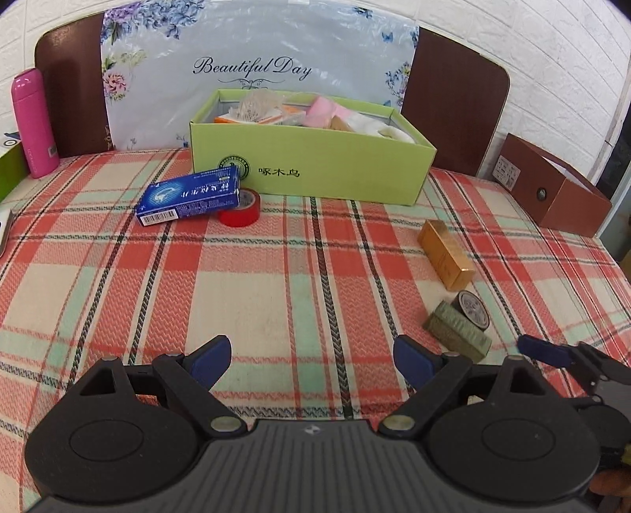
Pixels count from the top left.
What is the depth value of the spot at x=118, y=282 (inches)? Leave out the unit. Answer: 8.7
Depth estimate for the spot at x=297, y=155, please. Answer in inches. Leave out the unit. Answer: 11.8
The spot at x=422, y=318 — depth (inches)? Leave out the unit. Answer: 9.8
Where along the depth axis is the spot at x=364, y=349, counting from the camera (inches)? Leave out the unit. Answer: 8.5
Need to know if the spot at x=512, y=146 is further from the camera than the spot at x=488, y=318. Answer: yes
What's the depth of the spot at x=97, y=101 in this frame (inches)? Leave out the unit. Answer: 12.8
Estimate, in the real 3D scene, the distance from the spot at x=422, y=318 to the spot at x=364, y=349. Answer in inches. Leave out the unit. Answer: 2.7
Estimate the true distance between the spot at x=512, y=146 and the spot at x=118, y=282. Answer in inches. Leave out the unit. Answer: 26.5
